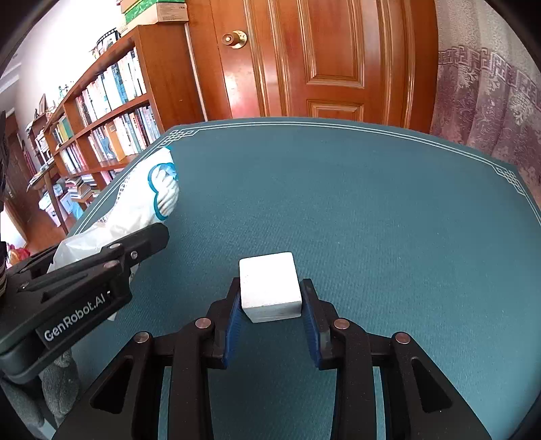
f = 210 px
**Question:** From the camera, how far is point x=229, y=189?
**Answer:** 0.211 m.

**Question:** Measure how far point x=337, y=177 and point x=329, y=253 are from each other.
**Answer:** 0.092 m.

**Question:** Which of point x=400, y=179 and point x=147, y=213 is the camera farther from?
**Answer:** Point x=400, y=179.

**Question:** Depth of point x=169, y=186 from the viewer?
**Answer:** 0.136 m.

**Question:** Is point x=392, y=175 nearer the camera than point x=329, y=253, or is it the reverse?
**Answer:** Point x=329, y=253.

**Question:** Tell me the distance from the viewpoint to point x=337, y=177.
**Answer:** 0.200 m.

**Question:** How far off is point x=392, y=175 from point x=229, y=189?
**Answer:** 0.175 m.

